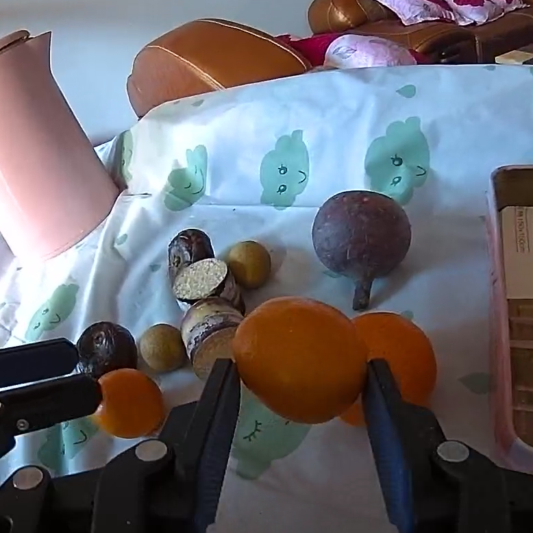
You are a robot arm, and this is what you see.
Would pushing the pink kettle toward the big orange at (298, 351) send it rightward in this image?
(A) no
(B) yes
(B) yes
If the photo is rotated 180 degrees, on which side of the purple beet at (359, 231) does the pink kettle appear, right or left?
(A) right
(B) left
(A) right
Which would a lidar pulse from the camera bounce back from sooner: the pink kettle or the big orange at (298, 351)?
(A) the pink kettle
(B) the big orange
(B) the big orange
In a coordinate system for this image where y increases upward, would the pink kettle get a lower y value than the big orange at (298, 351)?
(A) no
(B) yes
(A) no
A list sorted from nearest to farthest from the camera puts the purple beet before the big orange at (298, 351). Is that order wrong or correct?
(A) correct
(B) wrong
(B) wrong
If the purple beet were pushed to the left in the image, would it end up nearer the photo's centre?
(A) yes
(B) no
(A) yes
